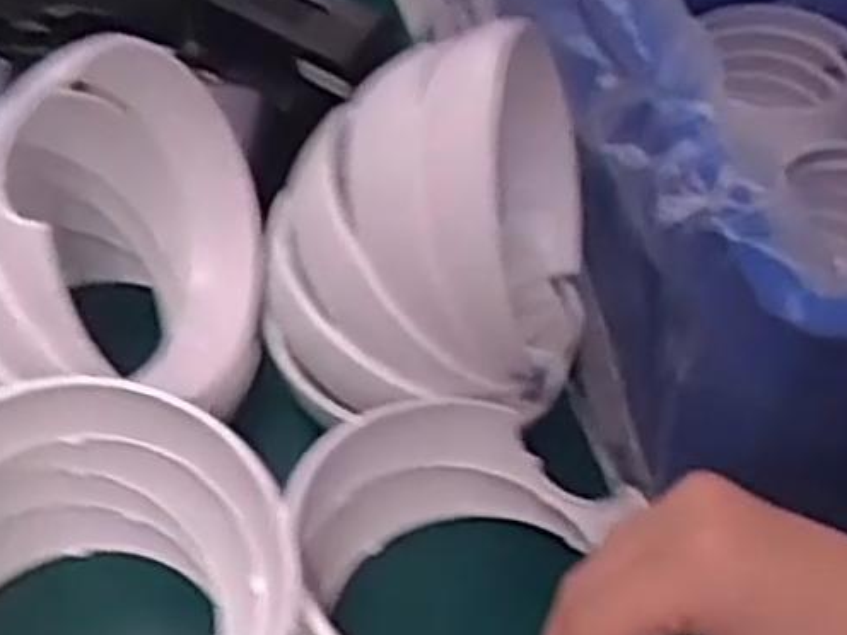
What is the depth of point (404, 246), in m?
0.360
